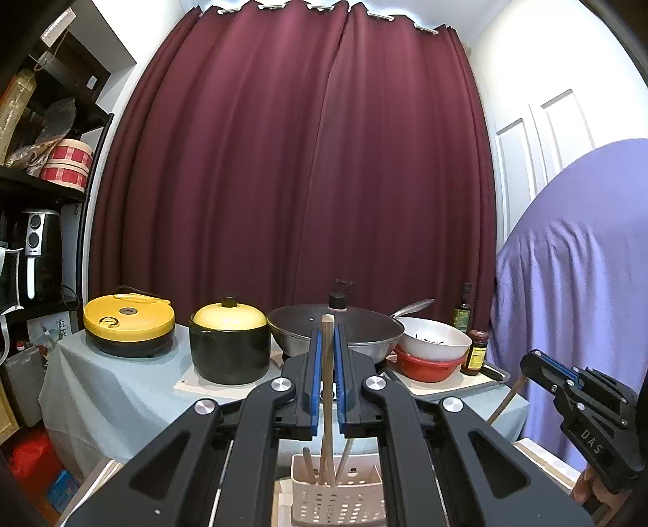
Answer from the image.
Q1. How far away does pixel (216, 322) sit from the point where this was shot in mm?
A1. 512 millimetres

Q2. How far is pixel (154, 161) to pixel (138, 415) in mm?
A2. 950 millimetres

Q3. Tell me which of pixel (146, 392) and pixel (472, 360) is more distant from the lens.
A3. pixel (472, 360)

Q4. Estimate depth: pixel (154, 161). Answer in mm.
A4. 786 millimetres

